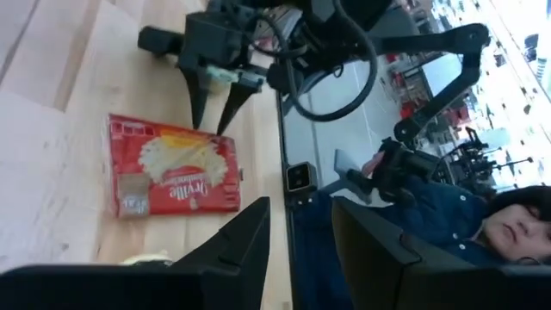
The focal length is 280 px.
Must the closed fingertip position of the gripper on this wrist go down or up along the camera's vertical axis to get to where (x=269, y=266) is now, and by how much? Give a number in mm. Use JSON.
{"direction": "down", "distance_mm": 132}

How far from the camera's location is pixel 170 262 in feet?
0.810

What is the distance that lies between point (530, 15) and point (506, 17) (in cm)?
20.7

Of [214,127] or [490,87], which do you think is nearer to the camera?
[214,127]

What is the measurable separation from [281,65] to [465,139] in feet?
12.204

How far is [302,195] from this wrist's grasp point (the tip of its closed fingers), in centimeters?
35.1

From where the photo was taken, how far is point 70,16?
0.901 ft

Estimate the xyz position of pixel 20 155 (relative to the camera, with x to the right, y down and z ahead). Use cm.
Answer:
(-19.6, -0.2, 21.0)

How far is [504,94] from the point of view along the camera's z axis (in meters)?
3.194

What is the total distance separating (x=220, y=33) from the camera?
0.251 m

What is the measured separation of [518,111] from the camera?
10.195ft

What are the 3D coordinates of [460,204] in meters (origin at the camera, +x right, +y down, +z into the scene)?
(0.504, 0.130, 0.763)

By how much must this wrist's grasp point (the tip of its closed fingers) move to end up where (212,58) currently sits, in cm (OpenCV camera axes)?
(-7.2, -11.2, 15.4)

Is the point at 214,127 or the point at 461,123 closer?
the point at 214,127

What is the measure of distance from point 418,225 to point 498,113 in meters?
3.403

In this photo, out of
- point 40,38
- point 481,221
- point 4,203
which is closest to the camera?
point 4,203

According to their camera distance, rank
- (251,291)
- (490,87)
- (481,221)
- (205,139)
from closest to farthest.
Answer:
(251,291) → (205,139) → (481,221) → (490,87)

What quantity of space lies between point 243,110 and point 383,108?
13.905ft

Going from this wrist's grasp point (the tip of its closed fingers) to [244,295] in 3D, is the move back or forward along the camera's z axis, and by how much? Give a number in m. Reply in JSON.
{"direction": "back", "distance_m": 0.049}

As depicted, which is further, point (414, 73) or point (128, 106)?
point (414, 73)

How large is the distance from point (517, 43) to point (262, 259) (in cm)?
429.3

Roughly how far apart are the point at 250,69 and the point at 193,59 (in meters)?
0.064

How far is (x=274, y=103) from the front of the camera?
0.540 metres

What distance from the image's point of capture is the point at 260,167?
441 mm

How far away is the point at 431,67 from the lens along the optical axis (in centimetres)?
351.5

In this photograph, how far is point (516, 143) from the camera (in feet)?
10.145

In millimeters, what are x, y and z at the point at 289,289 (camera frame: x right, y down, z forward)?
(17, 192, 403)
